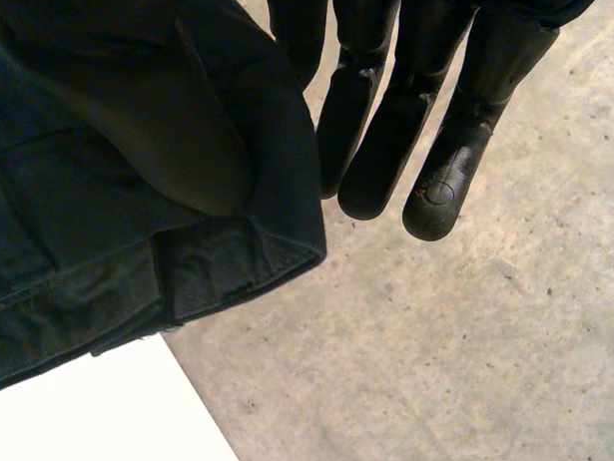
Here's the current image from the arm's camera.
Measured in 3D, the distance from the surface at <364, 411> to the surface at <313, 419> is 0.090m.
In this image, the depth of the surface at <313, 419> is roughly 0.682m.
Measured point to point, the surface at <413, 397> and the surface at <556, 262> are 0.319m apart.
